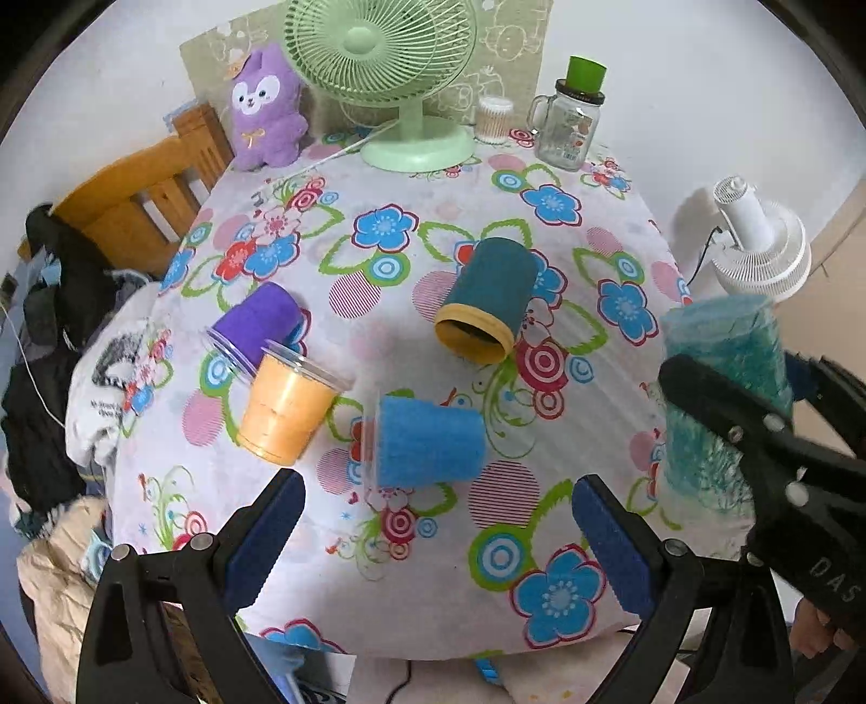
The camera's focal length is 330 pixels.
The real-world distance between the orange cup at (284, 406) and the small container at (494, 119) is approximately 19 inches.
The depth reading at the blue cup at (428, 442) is 8 inches.
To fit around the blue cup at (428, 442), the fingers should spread 3 inches.
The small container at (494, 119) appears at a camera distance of 16 inches.
